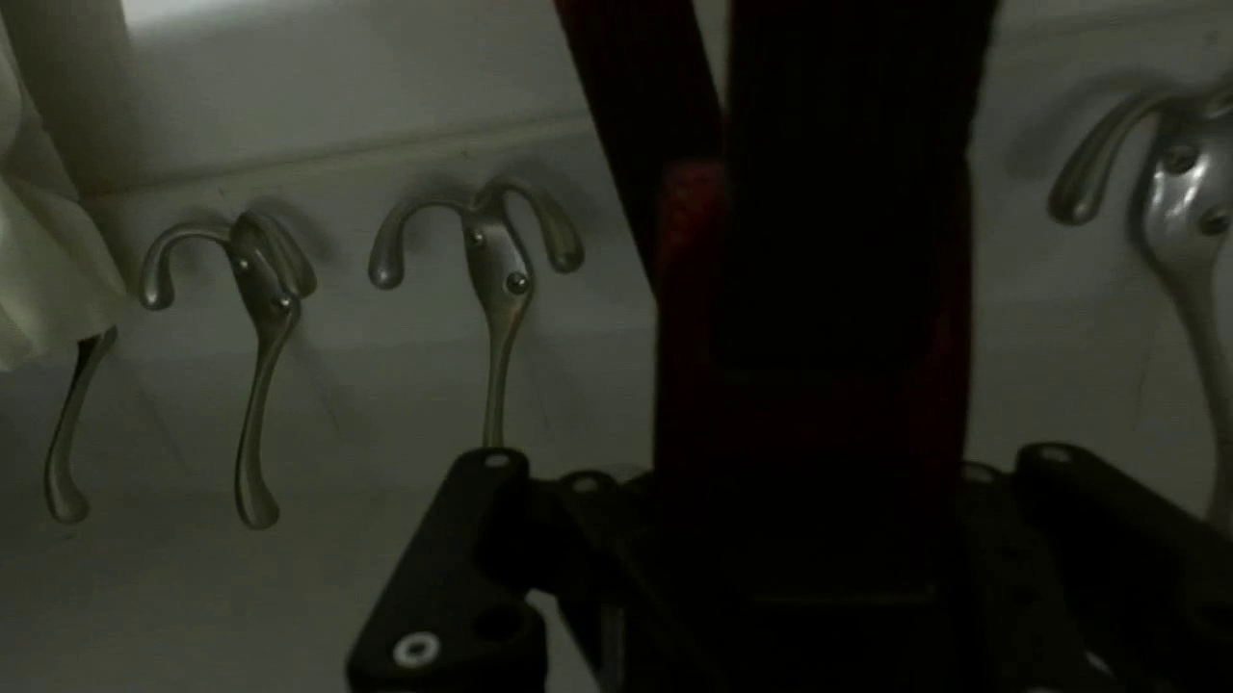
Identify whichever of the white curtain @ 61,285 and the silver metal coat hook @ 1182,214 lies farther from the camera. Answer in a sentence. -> The white curtain is deeper.
